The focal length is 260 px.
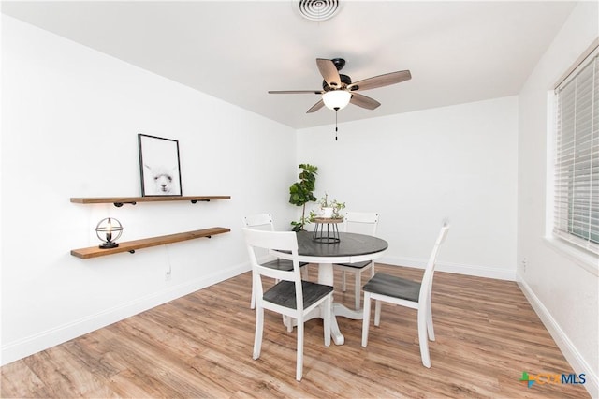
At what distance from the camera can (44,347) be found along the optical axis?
80.0 inches

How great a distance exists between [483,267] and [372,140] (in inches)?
99.5

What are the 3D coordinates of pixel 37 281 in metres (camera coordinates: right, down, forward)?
(-2.05, 0.64, 2.03)

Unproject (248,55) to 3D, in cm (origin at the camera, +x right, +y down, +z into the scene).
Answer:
(-48, -135, 243)

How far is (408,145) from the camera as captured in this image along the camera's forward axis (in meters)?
4.19

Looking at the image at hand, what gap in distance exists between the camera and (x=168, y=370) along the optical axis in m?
1.79

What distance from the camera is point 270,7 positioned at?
1.78 metres

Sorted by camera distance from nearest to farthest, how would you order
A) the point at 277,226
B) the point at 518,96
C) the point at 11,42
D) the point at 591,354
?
the point at 591,354 < the point at 11,42 < the point at 518,96 < the point at 277,226

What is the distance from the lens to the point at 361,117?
4430mm

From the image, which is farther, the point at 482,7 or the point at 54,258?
the point at 54,258

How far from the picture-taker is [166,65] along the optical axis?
8.59 feet

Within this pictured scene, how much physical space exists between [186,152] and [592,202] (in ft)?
12.1

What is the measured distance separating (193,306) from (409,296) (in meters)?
2.20

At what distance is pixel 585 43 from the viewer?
5.53 ft

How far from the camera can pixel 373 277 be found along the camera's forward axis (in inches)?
88.7

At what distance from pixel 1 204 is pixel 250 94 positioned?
257 cm

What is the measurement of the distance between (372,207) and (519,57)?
267cm

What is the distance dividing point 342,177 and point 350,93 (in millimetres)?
2570

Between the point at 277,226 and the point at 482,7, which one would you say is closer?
the point at 482,7

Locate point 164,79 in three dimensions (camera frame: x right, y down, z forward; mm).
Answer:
(-1519, -1351, 2904)

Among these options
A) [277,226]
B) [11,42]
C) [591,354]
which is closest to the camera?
[591,354]

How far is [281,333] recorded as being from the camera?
7.33 ft

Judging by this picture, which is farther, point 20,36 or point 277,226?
point 277,226
